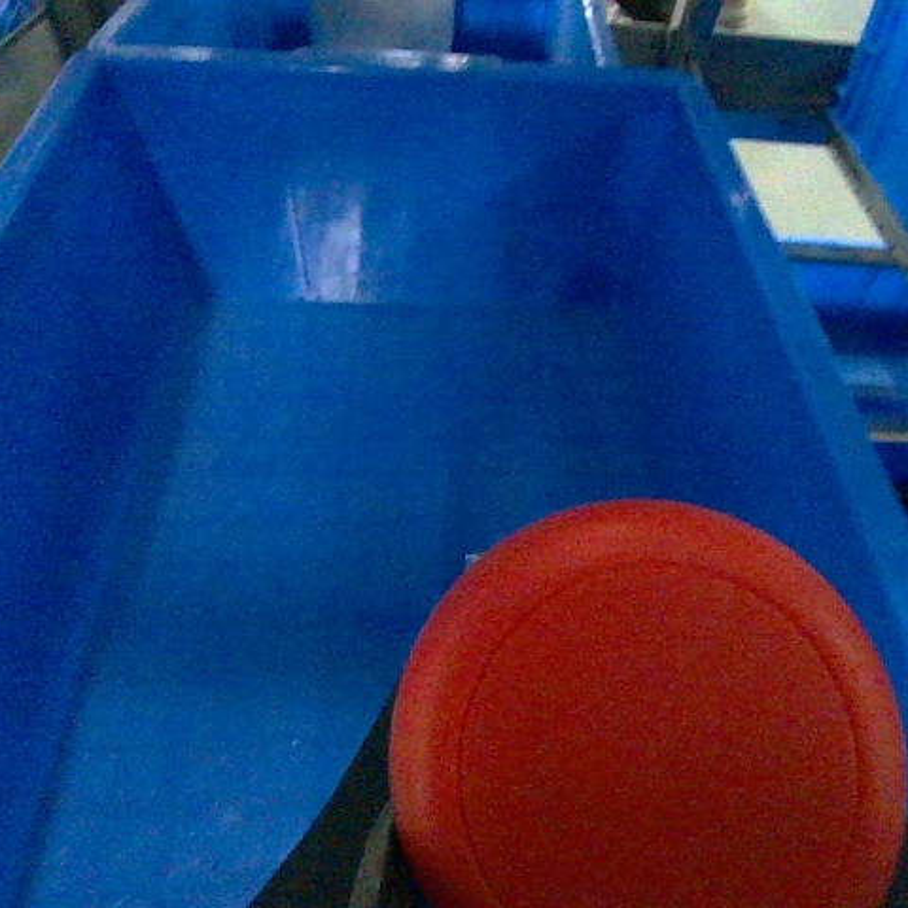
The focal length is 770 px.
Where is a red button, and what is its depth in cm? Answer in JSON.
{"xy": [651, 712], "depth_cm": 6.2}
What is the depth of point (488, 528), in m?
0.461
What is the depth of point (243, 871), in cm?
33.6
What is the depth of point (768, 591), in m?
0.063
